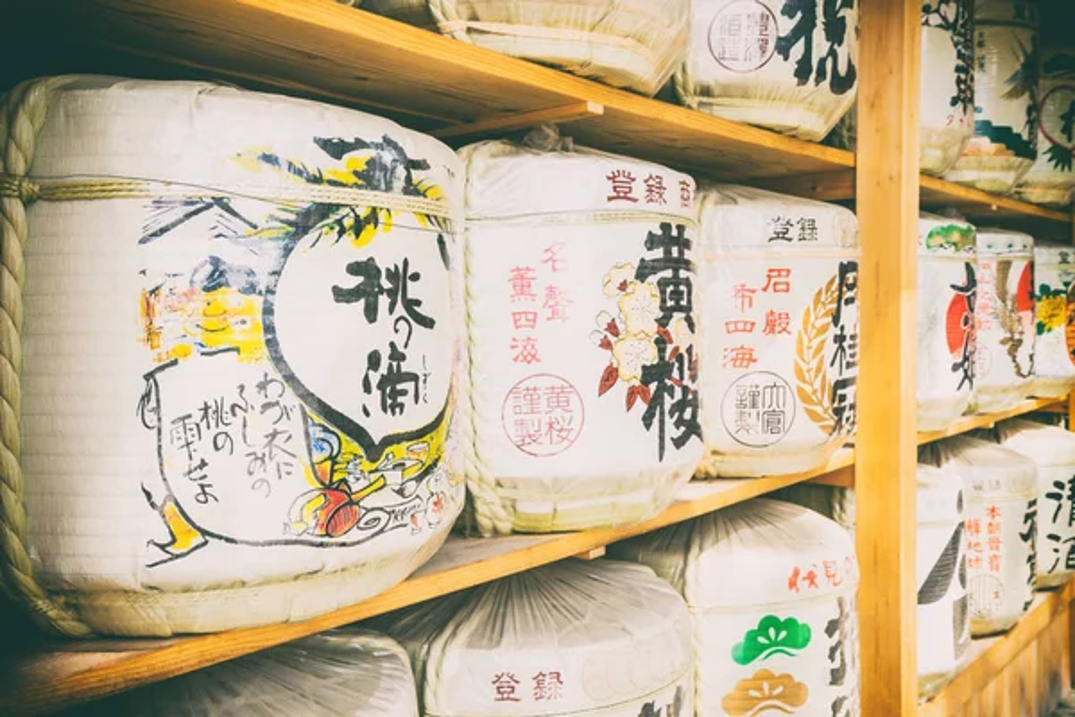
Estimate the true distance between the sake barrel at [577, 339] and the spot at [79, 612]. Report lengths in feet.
2.6 ft
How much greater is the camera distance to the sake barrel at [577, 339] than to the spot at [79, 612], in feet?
1.4 ft
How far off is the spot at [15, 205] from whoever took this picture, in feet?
5.2 ft
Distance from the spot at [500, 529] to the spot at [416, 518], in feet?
1.2 ft
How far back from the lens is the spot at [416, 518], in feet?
5.7 ft
